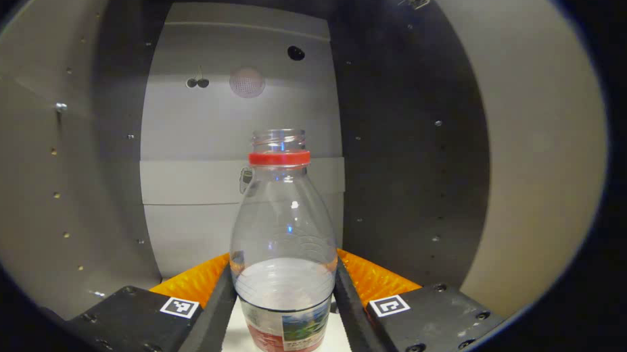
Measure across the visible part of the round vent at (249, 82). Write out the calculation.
True size: about 6.2 cm
Edges: (228, 82), (264, 82)
Size in the image = 264 - 228 = 36 px
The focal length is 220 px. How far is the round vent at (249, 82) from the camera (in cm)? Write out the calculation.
Distance = focal length * true size / size in the image = 220 * 6.2 / 36 = 37.9 cm
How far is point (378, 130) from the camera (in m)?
0.307
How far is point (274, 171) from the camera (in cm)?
10.3
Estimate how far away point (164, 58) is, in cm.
30.7
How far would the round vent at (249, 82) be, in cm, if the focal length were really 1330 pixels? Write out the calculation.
Distance = focal length * true size / size in the image = 1330 * 6.2 / 36 = 229.1 cm
